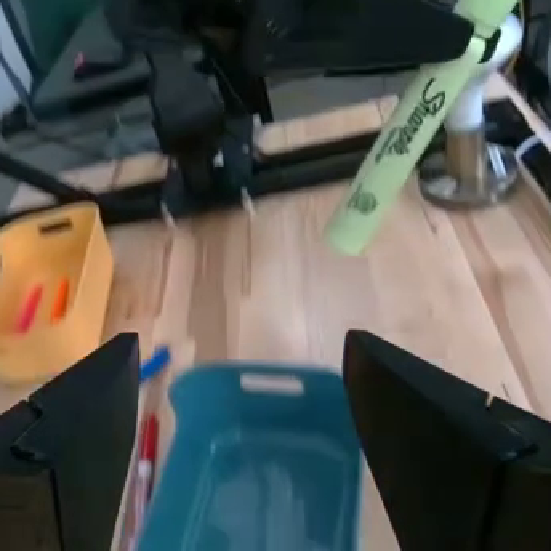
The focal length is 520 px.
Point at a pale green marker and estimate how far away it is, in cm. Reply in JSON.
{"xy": [361, 213], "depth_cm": 20.8}
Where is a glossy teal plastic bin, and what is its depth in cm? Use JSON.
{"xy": [258, 487], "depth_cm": 39.1}
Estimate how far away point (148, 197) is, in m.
0.725
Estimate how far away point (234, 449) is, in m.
0.420
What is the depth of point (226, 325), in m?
0.528
